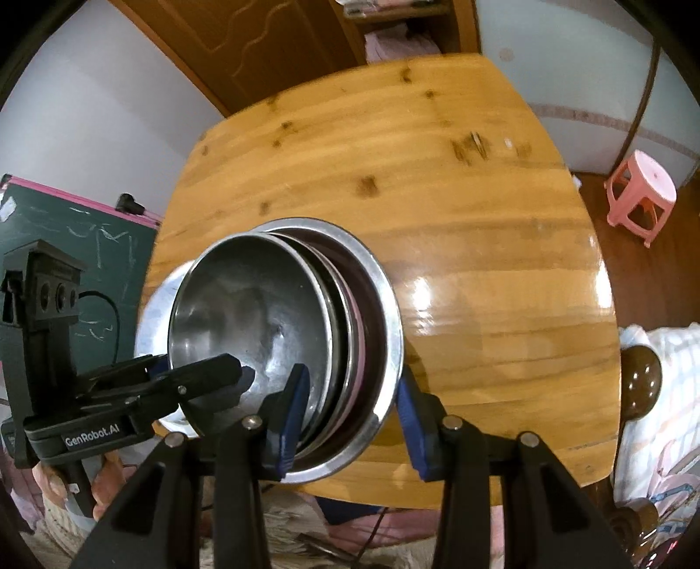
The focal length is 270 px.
Which lies at the greater depth: the bench near (x=460, y=219) or the surface at (x=425, y=407)?

the bench near (x=460, y=219)

I'd like to know the distance between the surface at (x=488, y=155) and the bench near (x=460, y=219).

9.9cm

How much distance separates the camera from the surface at (x=489, y=412)?

17.9cm

Estimate depth: the surface at (x=396, y=233).

24.8cm

please estimate depth for the surface at (x=308, y=444)

10.2cm

Can you tell how far the surface at (x=283, y=517) is from the camera?

22.1cm

Determine whether the surface at (x=488, y=155) is positioned farther from the camera than the surface at (x=379, y=353). Answer yes or no.

yes

